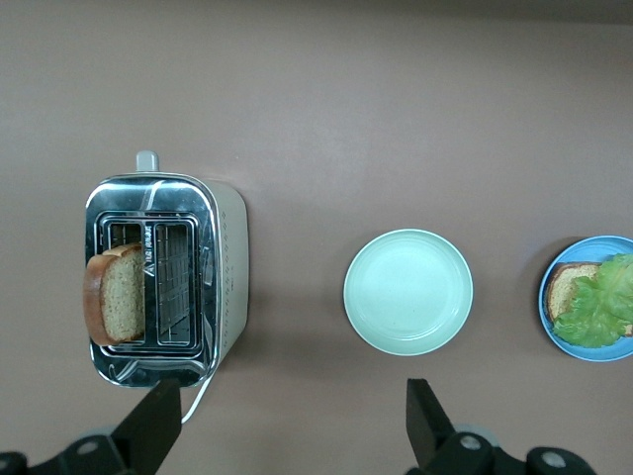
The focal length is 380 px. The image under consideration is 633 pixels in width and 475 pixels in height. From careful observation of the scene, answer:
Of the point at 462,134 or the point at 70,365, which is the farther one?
the point at 70,365

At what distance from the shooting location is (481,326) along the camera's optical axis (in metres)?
0.61

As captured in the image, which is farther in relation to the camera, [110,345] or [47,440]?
[47,440]

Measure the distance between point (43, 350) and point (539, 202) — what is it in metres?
0.83

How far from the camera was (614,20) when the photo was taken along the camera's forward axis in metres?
0.56

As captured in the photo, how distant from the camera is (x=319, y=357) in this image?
0.62 metres

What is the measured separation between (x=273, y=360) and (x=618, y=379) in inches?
21.99

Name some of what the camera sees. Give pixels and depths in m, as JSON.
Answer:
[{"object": "toast", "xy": [116, 297], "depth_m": 0.405}, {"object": "lettuce", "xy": [601, 312], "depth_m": 0.578}, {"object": "toaster", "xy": [226, 267], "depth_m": 0.455}]

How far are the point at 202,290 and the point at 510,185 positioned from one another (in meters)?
0.48

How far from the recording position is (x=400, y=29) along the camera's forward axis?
56.9 centimetres

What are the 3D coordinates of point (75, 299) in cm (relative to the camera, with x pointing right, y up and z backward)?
(-39.7, -9.3, -61.8)

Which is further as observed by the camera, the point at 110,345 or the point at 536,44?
the point at 536,44

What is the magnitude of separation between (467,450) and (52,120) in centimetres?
71.2

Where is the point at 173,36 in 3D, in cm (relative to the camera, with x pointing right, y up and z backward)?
(-22.1, 31.2, -57.6)

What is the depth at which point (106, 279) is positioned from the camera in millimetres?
389

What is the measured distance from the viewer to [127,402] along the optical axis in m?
0.63

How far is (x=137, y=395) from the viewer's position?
63.2cm

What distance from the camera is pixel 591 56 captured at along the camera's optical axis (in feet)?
1.86
